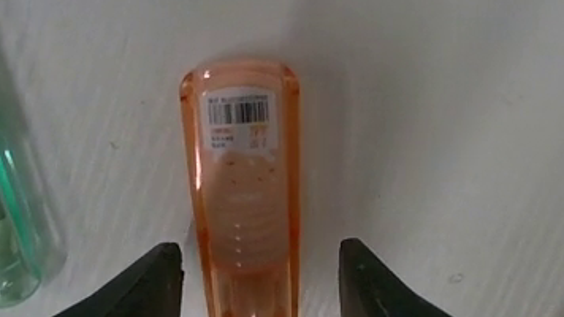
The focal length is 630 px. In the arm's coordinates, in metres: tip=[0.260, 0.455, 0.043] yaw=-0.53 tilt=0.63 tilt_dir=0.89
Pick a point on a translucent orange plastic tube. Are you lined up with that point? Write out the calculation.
Translucent orange plastic tube: at (244, 202)
Spot straight below the gripper: (260, 255)
Offset right in the picture ≈ -0.003 m
Offset up in the picture ≈ 0.013 m
Picture right, in the arm's axes = (cos(yaw), sin(yaw)) = (cos(-0.53), sin(-0.53)) = (0.863, -0.506)
Picture up, in the arm's axes = (-sin(yaw), cos(yaw)) = (0.506, 0.863)
Move = offset right · picture right + offset up · picture up = -0.003 · (0.863, -0.506) + 0.013 · (0.506, 0.863) = (0.004, 0.013) m
New position = tip + move = (0.260, 0.455) + (0.004, 0.013) = (0.264, 0.468) m
Length of the move = √(0.004² + 0.013²) = 0.014 m
Lined up (within 0.02 m)? 0.014 < 0.02, so yes
